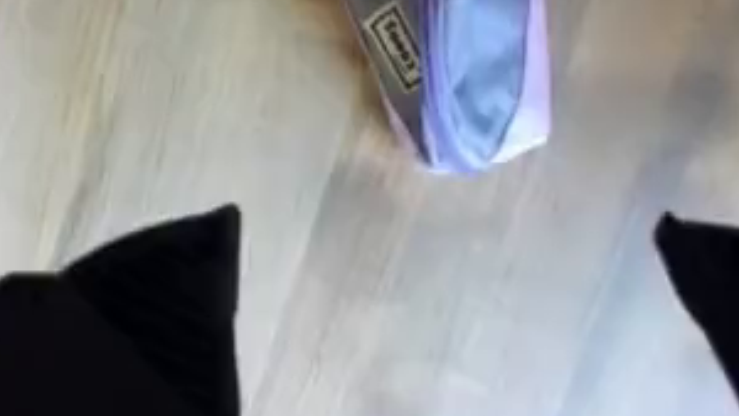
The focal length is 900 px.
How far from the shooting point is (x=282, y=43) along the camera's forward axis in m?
0.47

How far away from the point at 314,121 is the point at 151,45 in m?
0.10

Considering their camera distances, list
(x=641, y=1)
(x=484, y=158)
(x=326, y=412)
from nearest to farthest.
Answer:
(x=484, y=158)
(x=641, y=1)
(x=326, y=412)

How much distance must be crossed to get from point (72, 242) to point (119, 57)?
0.353 feet

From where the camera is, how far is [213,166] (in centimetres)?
47.5

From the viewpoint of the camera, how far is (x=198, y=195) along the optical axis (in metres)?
0.48

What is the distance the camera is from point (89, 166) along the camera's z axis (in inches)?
19.16

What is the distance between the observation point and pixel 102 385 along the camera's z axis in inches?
4.80

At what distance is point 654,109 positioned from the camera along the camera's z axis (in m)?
0.44

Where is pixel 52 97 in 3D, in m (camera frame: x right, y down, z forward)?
(-0.179, -0.063, 0.489)

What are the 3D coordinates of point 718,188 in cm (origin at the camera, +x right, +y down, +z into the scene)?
(15.7, -0.9, 43.7)

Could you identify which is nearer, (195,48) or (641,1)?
(641,1)

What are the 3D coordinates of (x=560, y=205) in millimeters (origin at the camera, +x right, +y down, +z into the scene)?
(90, -1, 448)

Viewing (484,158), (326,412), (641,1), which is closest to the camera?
(484,158)

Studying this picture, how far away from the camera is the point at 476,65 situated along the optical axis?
39.4cm

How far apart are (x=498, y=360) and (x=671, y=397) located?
0.08 m

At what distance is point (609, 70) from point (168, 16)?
0.743 feet

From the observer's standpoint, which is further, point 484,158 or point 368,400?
point 368,400

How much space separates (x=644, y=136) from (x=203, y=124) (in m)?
0.22

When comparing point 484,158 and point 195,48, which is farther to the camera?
point 195,48

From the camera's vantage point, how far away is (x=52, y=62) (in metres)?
0.49

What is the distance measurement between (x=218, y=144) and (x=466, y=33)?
0.514ft

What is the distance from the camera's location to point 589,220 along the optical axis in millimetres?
446
